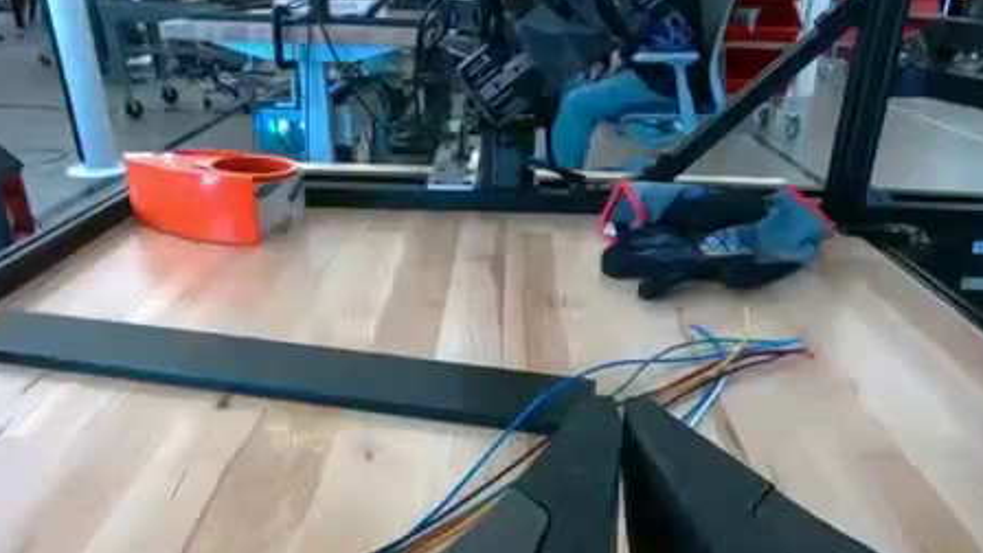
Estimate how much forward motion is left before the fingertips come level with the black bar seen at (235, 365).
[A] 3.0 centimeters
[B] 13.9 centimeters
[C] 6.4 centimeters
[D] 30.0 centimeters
[D] 30.0 centimeters
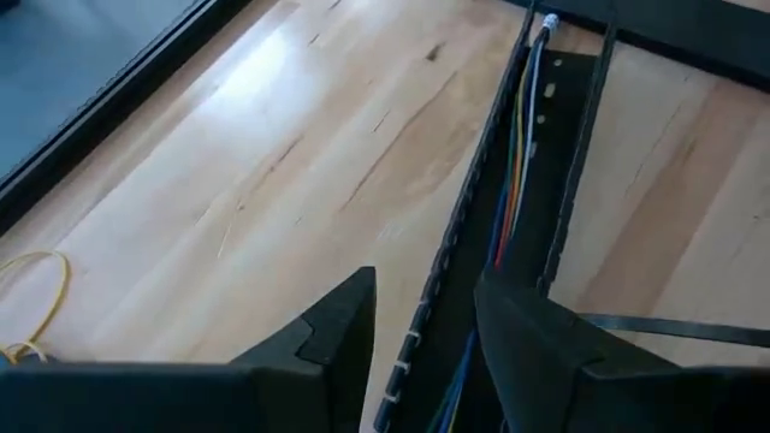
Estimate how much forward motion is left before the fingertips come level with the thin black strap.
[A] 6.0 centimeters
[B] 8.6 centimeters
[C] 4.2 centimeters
[A] 6.0 centimeters
